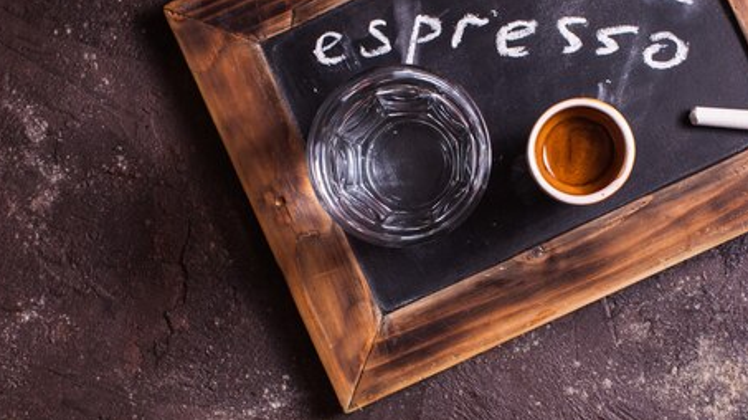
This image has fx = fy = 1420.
Q: To grasp the white ceramic cup near (623, 167), what opening width is needed?
A: 5.2 cm
Q: narrower than 6 cm, the glass of water near (398, 156)? (yes/no)
A: No
Q: depth of the white ceramic cup near (623, 167)
A: 67.6 cm
